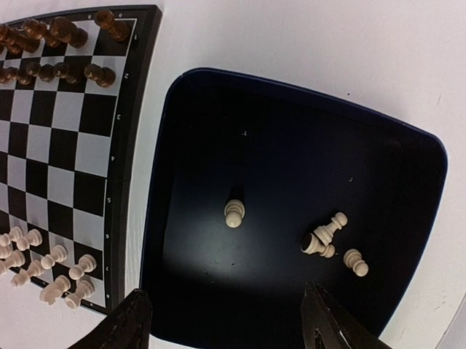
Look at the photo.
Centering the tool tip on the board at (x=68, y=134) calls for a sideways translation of 5.1 inches left.
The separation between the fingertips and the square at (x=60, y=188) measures 6.8 inches.
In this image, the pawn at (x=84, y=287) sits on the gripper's left.
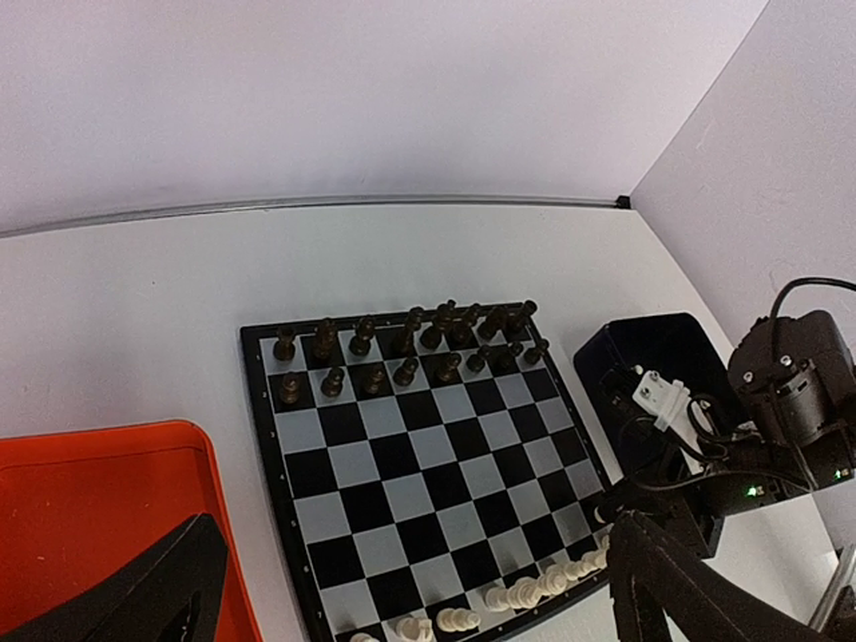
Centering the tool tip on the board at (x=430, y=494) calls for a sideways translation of 0.4 inches right.
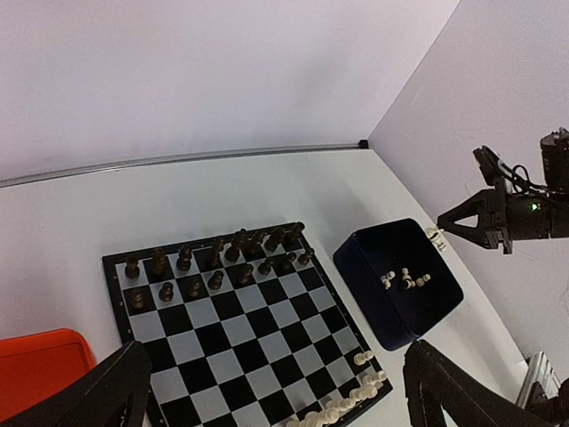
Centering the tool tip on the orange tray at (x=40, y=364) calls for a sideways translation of 9.2 inches left.
